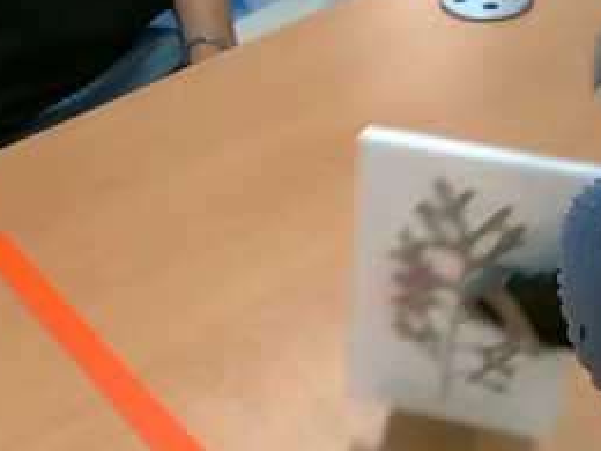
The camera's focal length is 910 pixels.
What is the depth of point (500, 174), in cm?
33.1
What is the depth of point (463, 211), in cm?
34.0
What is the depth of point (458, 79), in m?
0.687
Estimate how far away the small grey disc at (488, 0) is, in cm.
75.8
